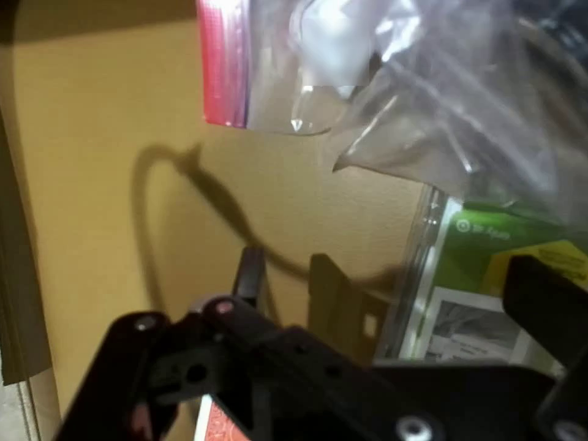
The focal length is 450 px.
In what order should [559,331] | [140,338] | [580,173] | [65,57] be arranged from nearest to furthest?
[140,338], [559,331], [580,173], [65,57]

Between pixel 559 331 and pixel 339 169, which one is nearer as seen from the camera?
pixel 559 331

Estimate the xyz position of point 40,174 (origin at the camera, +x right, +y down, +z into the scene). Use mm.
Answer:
(-171, -31, 308)

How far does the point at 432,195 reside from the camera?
183 millimetres

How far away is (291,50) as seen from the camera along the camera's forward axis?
0.182 meters

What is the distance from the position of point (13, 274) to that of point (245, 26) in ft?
0.977

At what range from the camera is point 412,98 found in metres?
0.171

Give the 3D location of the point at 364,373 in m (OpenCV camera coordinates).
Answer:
(0.013, 0.029, 0.085)

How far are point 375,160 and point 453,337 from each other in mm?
82

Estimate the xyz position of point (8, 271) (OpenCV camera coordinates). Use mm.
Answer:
(-226, 40, 363)

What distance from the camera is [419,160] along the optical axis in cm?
18.2

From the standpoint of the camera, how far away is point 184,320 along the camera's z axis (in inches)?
4.68

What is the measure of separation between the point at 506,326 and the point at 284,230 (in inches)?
4.15

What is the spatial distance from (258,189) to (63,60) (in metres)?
0.154

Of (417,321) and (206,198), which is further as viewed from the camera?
(206,198)

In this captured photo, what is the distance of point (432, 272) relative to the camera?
0.189 m

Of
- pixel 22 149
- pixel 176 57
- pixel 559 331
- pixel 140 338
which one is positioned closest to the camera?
pixel 140 338

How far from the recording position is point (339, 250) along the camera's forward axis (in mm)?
209

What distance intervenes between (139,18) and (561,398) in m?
0.251

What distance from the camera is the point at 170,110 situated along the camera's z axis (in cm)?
23.8

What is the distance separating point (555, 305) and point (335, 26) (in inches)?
4.76

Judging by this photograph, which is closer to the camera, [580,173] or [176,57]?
[580,173]

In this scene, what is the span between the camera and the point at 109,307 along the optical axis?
0.309 meters
